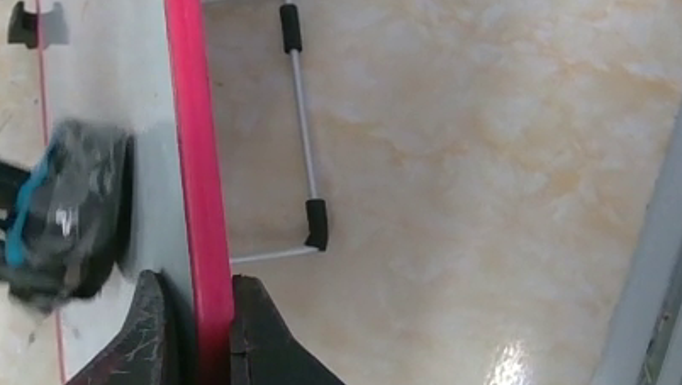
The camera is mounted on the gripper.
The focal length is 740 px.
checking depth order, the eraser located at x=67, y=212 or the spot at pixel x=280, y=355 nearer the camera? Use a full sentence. For the eraser located at x=67, y=212 versus the spot at pixel x=280, y=355, closer to the camera is the spot at pixel x=280, y=355.
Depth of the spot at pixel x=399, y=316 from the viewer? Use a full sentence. The camera's distance to the spot at pixel x=399, y=316 comes out to 37.9 centimetres.
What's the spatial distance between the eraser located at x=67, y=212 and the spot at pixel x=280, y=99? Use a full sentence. As the crow flies, the eraser located at x=67, y=212 to the spot at pixel x=280, y=99 is 26.4 centimetres.
